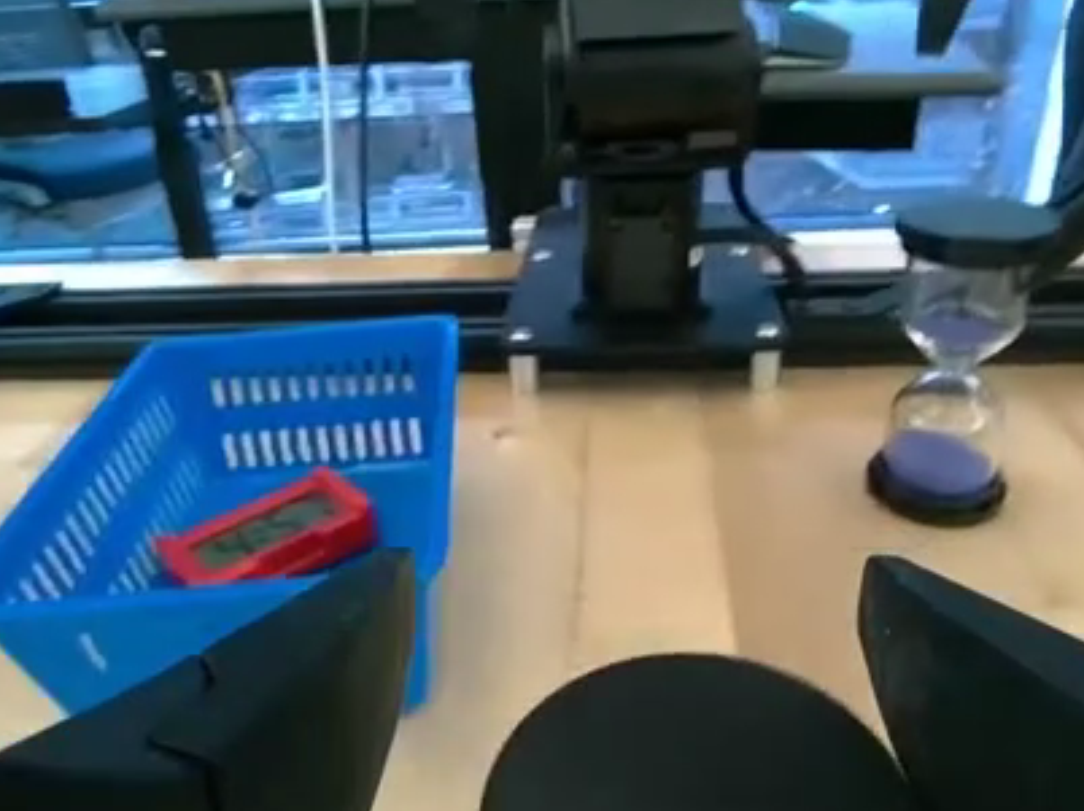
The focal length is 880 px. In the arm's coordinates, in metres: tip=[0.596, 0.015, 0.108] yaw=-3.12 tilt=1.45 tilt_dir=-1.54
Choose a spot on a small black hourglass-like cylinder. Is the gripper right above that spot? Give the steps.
Small black hourglass-like cylinder: at (686, 769)
Going straight down, the gripper lands at: (633, 642)
Error right in the picture ~ 0.005 m
Error up in the picture ~ -0.020 m
Picture right, in the arm's axes = (cos(yaw), sin(yaw)) = (cos(-3.12), sin(-3.12)) = (-1.000, -0.022)
Picture up, in the arm's axes = (-sin(yaw), cos(yaw)) = (0.022, -1.000)
Move = error right * picture right + error up * picture up = 0.005 * (-1.000, -0.022) + (-0.020) * (0.022, -1.000) = (-0.005, 0.020) m
New position = tip + move = (0.596, 0.015) + (-0.005, 0.020) = (0.591, 0.035) m
Length of the move = sqrt((-0.005)**2 + 0.020**2) = 0.021 m
Lined up (within 0.02 m)? 0.021 >= 0.02, so no
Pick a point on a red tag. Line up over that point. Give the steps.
Red tag: at (265, 529)
Going straight down, the gripper lands at: (633, 642)
Error right in the picture ~ -0.108 m
Error up in the picture ~ 0.150 m
Picture right, in the arm's axes = (cos(yaw), sin(yaw)) = (cos(-3.12), sin(-3.12)) = (-1.000, -0.022)
Picture up, in the arm's axes = (-sin(yaw), cos(yaw)) = (0.022, -1.000)
Move = error right * picture right + error up * picture up = -0.108 * (-1.000, -0.022) + 0.150 * (0.022, -1.000) = (0.111, -0.148) m
New position = tip + move = (0.596, 0.015) + (0.111, -0.148) = (0.707, -0.133) m
Length of the move = sqrt(0.111**2 + (-0.148)**2) = 0.185 m
Already lined up (within 0.02 m)? 0.185 >= 0.02, so no
